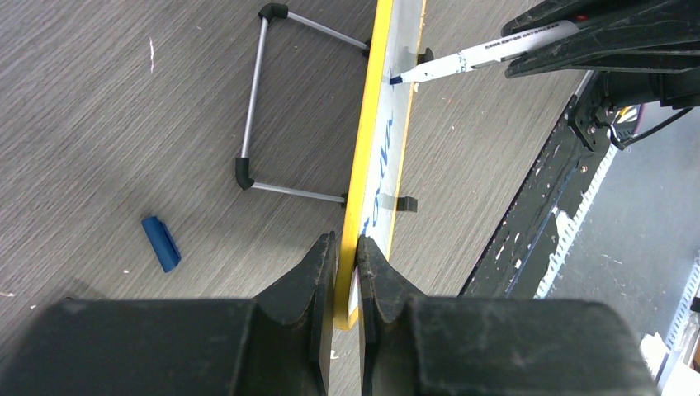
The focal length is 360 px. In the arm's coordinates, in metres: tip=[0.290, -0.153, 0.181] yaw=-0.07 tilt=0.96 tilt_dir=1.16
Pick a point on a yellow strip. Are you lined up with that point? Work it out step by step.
Yellow strip: pixel (343, 321)
Spot straight below the gripper: (260, 223)
Gap right in the image ≈ -0.009 m, ignoring height (the point only appears right of the landing spot because of the viewpoint)
Gap up in the image ≈ -0.027 m
Image right, in the arm's axes = (cos(yaw), sin(yaw)) = (cos(-0.07), sin(-0.07)) = (0.998, -0.070)
Image up, in the arm's axes = (-sin(yaw), cos(yaw)) = (0.070, 0.998)
Move = gap right * image right + gap up * image up = -0.009 * (0.998, -0.070) + (-0.027) * (0.070, 0.998) = (-0.011, -0.026) m
New position = tip + move = (0.290, -0.153) + (-0.011, -0.026) = (0.279, -0.179) m
Distance to move = sqrt((-0.011)^2 + (-0.026)^2) = 0.028 m
Lined up (within 0.02 m)? 0.028 >= 0.02, so no
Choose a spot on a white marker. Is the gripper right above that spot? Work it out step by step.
White marker: pixel (506, 49)
Spot straight below the gripper: (260, 223)
Gap right in the image ≈ 0.065 m
Gap up in the image ≈ 0.084 m
Image right, in the arm's axes = (cos(yaw), sin(yaw)) = (cos(-0.07), sin(-0.07)) = (0.998, -0.070)
Image up, in the arm's axes = (-sin(yaw), cos(yaw)) = (0.070, 0.998)
Move = gap right * image right + gap up * image up = 0.065 * (0.998, -0.070) + 0.084 * (0.070, 0.998) = (0.071, 0.079) m
New position = tip + move = (0.290, -0.153) + (0.071, 0.079) = (0.361, -0.074) m
Distance to move = sqrt(0.071^2 + 0.079^2) = 0.106 m
Lined up (within 0.02 m)? 0.106 >= 0.02, so no
